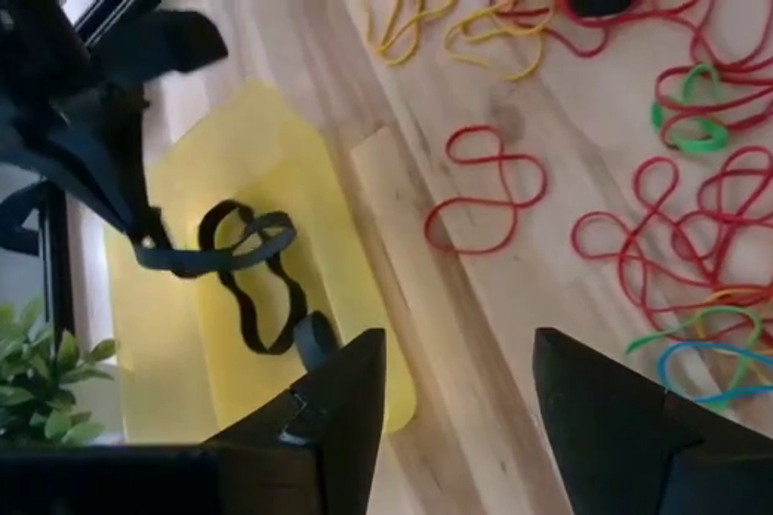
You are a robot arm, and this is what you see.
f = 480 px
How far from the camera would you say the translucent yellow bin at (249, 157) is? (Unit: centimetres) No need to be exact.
38 centimetres
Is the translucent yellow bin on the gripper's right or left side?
left
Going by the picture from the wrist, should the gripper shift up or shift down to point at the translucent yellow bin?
up
